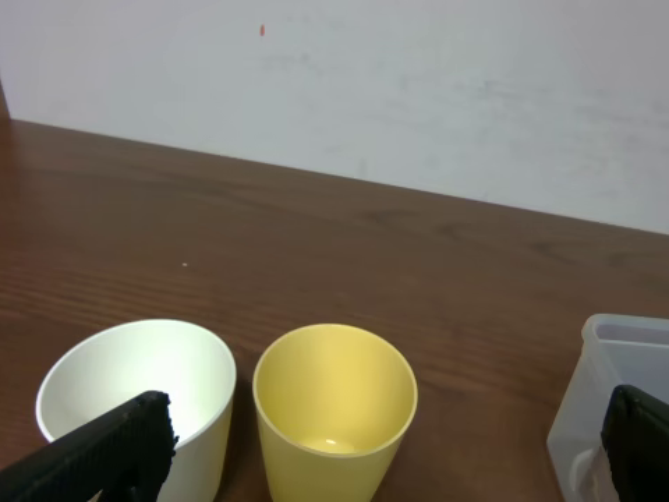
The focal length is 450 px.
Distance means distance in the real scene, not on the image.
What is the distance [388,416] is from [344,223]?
0.30m

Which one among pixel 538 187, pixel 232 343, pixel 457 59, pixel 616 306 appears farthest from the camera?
pixel 538 187

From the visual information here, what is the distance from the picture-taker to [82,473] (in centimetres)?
7.2

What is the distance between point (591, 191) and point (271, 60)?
17.17 inches

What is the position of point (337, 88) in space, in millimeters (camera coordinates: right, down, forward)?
(5, -198, 553)

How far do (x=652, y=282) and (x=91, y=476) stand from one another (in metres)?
0.56

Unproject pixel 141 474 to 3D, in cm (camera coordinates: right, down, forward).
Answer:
(-3.6, 4.2, 8.8)

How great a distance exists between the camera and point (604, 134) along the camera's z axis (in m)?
0.52

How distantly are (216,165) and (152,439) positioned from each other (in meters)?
0.55

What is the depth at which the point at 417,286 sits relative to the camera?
0.42 meters

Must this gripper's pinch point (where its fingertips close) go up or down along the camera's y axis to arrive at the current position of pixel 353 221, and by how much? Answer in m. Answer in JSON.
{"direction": "up", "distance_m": 0.068}

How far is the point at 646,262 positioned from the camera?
1.675 feet

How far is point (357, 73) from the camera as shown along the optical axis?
0.54 metres

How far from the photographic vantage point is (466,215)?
56.4 centimetres

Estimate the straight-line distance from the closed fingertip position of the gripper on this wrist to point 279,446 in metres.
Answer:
0.12

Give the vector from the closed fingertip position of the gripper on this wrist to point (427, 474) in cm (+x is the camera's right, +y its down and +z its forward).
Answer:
(4.7, 10.0, 16.9)

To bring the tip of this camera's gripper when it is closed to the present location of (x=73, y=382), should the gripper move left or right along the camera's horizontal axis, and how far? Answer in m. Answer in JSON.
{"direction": "left", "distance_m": 0.126}

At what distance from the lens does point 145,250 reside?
430 mm

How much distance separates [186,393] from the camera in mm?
245

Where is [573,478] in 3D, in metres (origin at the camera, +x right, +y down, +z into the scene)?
(0.144, 0.137, 0.257)

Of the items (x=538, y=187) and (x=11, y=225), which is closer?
(x=11, y=225)

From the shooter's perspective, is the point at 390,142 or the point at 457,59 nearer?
the point at 457,59

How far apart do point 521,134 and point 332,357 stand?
42.3 cm

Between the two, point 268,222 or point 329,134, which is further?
point 329,134

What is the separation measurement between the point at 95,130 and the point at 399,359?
60.0cm

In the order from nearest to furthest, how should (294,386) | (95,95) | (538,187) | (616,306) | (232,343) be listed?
1. (294,386)
2. (232,343)
3. (616,306)
4. (538,187)
5. (95,95)

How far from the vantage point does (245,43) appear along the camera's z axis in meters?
0.55
